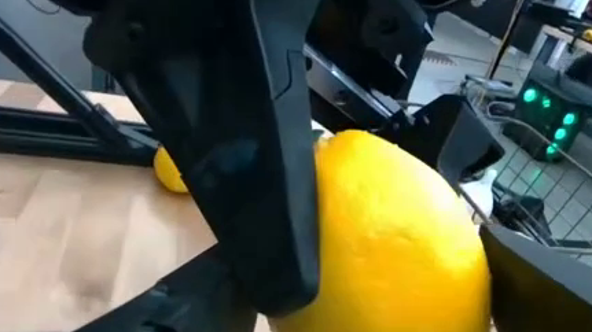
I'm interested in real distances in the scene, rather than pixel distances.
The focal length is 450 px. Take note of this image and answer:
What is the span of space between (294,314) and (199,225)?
395 millimetres

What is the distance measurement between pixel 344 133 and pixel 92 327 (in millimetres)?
58

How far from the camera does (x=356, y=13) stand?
14.5 centimetres

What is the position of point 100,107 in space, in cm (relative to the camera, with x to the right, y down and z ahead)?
(-21.5, -6.5, 51.0)

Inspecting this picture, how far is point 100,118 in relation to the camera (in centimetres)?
50.3

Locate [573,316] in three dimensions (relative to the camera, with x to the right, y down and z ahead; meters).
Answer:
(0.044, 0.024, 0.067)

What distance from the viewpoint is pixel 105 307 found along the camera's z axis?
35.2 cm

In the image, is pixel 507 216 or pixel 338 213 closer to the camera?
pixel 338 213

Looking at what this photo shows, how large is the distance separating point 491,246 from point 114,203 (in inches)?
17.07

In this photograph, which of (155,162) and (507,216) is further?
(507,216)

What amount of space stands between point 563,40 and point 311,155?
3.909 metres

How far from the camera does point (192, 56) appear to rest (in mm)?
98

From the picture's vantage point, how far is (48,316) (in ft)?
1.104

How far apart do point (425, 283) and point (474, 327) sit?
15mm

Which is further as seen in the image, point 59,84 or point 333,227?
point 59,84

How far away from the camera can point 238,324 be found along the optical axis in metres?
0.088

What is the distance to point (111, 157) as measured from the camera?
0.520 meters

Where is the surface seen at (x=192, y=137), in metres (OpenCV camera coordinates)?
(-0.021, -0.006, 0.093)

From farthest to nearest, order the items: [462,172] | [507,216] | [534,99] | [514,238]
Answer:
[534,99] → [507,216] → [462,172] → [514,238]

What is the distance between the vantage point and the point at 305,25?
3.66 inches

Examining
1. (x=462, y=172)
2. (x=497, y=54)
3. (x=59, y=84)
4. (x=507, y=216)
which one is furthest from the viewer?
(x=497, y=54)

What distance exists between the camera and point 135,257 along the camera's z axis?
16.02 inches

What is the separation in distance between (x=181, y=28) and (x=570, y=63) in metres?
3.865
